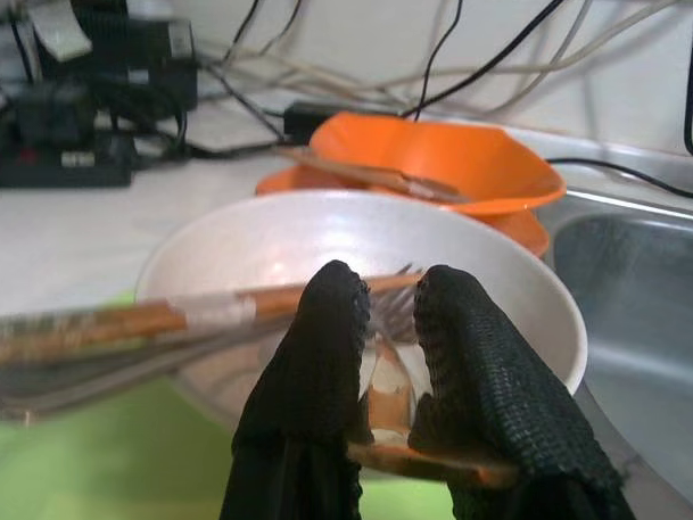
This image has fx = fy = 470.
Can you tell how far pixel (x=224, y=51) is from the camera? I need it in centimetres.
59.0 centimetres
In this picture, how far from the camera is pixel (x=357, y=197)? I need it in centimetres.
23.7 centimetres
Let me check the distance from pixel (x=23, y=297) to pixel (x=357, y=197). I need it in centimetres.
19.9 centimetres
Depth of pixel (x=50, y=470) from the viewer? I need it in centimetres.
16.6 centimetres
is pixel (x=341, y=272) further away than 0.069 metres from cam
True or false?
true
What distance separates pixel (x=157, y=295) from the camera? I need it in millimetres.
156 millimetres
